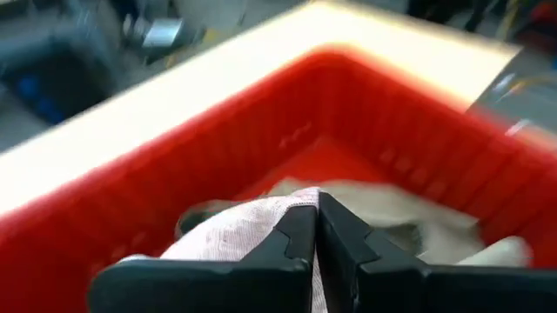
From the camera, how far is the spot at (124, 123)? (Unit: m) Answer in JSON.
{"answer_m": 0.716}
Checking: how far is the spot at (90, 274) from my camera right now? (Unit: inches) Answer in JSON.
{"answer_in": 15.2}
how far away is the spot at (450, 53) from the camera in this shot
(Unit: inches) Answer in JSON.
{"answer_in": 31.1}
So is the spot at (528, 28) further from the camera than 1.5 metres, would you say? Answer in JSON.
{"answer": true}
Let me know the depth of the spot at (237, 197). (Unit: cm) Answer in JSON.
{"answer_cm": 51.2}
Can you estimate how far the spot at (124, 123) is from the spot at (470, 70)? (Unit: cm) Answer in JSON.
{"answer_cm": 90.7}
